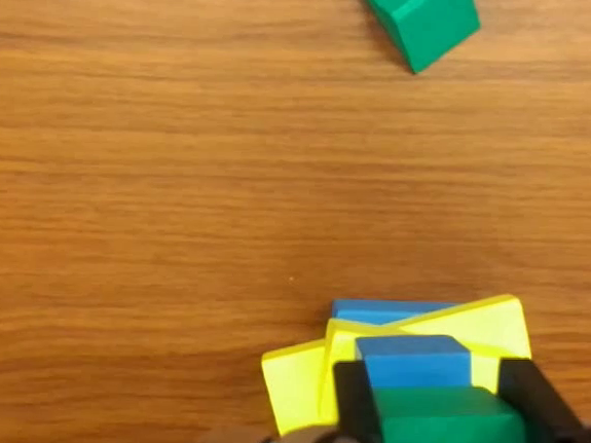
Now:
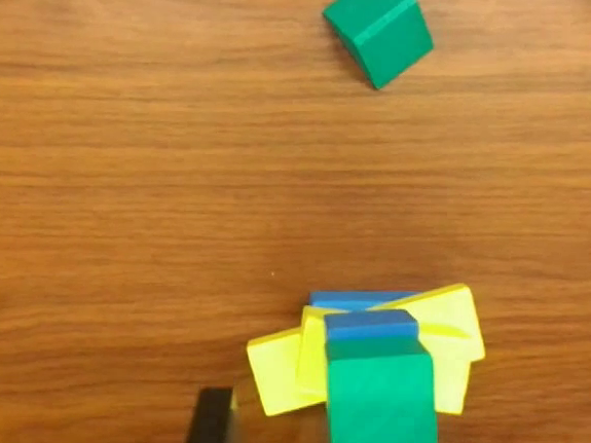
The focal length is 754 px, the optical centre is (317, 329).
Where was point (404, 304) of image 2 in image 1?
[443, 317]
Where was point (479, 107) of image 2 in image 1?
[529, 96]
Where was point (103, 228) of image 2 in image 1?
[101, 222]
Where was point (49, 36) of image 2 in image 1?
[47, 3]
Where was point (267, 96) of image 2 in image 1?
[291, 77]
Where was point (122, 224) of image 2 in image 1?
[123, 218]
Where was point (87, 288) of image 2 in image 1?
[81, 289]
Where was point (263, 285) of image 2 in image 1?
[279, 290]
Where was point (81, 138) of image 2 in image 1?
[80, 119]
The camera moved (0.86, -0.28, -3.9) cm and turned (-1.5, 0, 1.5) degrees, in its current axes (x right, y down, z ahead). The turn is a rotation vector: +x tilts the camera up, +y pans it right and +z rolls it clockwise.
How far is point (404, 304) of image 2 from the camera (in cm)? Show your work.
In image 1: (443, 317)
Lens distortion: small
Without the rotation = (443, 317) rotated by (1.5, 0, -1.5) degrees = (442, 294)
Disparity in x = 442 - 404 = 38 px
Pixels from centre = 442 - 317 = 125 px
Depth = (focal length * move right - pixels from centre * move ahead) / disparity = (754 * 0.86 - 125 * (-3.9)) / 38 = (648.44 - (-487.5)) / 38 = 1135.94 / 38 = 29.9 cm
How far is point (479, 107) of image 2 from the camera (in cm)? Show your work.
In image 1: (529, 96)
Lens distortion: small
Without the rotation = (529, 96) rotated by (1.5, 0, -1.5) degrees = (524, 69)
Disparity in x = 524 - 479 = 45 px
Pixels from centre = 524 - 317 = 207 px
Depth = (focal length * move right - pixels from centre * move ahead) / disparity = (754 * 0.86 - 207 * (-3.9)) / 45 = (648.44 - (-807.3)) / 45 = 1455.74 / 45 = 32.3 cm
